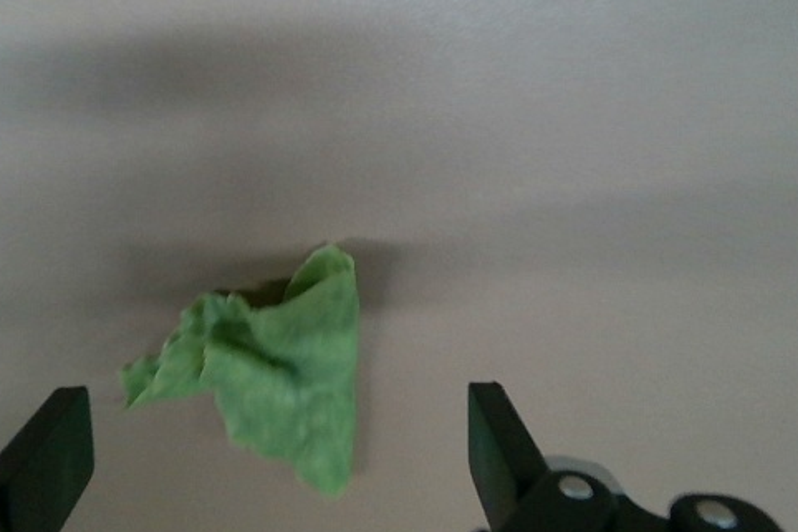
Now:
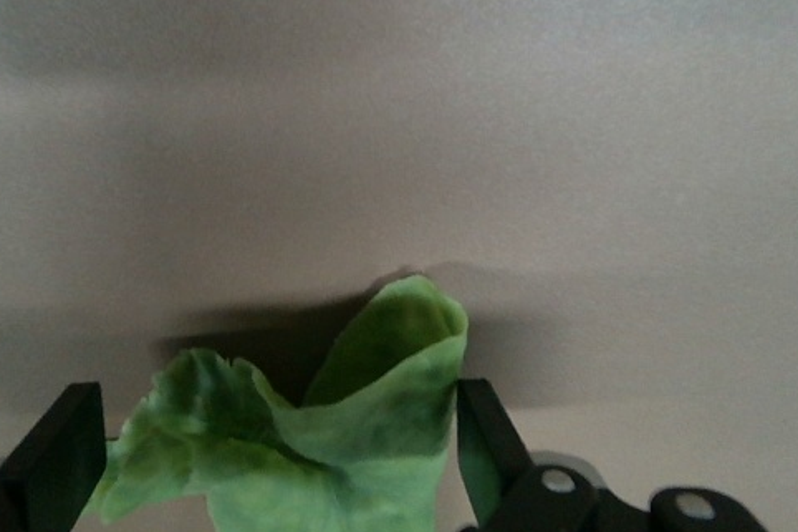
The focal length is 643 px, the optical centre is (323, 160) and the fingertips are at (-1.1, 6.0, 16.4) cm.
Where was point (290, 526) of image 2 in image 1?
[262, 398]
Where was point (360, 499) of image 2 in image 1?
[305, 382]
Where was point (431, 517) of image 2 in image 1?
[351, 398]
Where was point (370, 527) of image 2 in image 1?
[312, 400]
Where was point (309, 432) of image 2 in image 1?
[272, 336]
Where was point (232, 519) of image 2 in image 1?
[229, 398]
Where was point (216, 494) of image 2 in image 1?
[218, 383]
